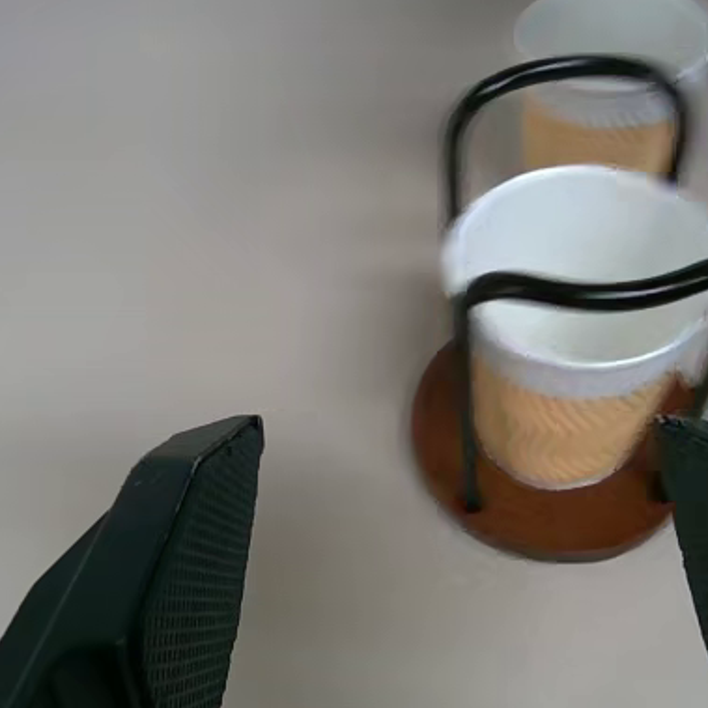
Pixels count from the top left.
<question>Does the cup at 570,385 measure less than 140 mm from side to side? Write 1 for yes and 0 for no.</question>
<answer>1</answer>
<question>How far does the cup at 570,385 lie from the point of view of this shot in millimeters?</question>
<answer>Approx. 203 mm.</answer>
